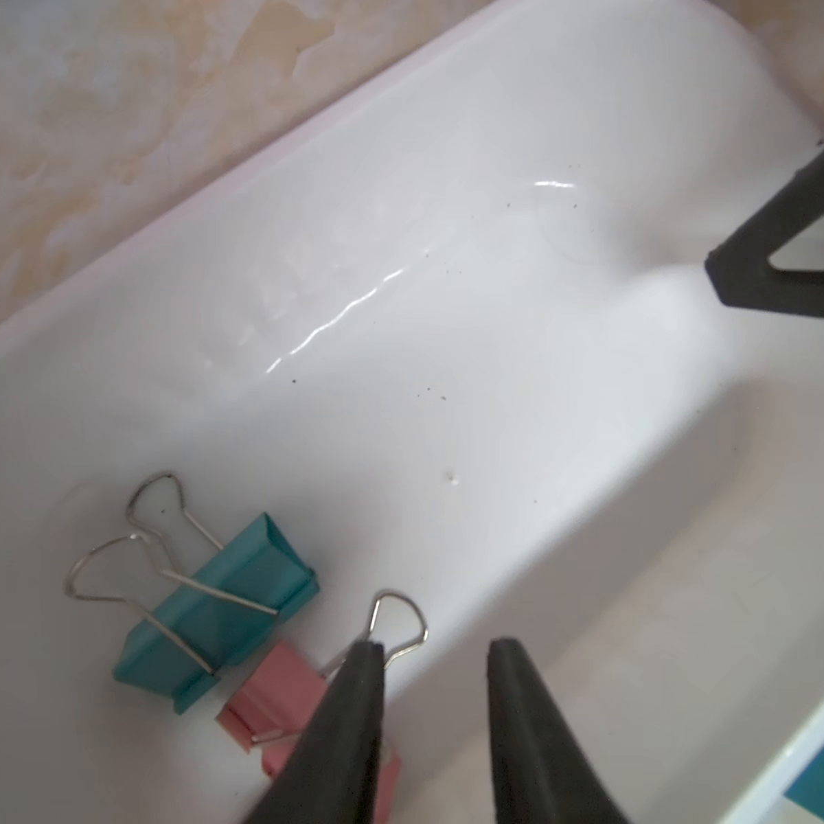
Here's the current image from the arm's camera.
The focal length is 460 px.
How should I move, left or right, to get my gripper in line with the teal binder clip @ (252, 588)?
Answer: Left.
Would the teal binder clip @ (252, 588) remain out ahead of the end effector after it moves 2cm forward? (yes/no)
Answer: Yes.
